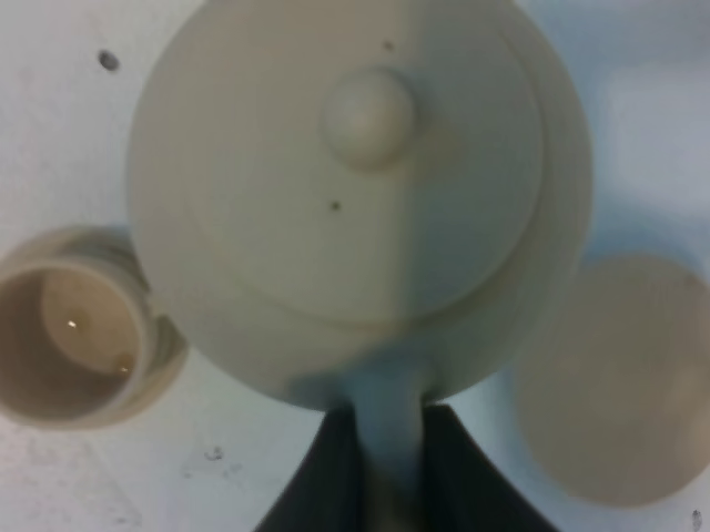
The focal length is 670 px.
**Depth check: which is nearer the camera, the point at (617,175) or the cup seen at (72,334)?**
the cup seen at (72,334)

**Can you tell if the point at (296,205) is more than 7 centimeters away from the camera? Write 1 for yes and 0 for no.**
1

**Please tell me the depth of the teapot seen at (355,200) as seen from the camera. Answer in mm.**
163 millimeters

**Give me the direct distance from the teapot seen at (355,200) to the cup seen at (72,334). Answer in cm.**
14.2 centimeters

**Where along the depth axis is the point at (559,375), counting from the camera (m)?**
0.289 meters

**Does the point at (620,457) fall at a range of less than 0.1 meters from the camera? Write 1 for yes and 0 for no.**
0

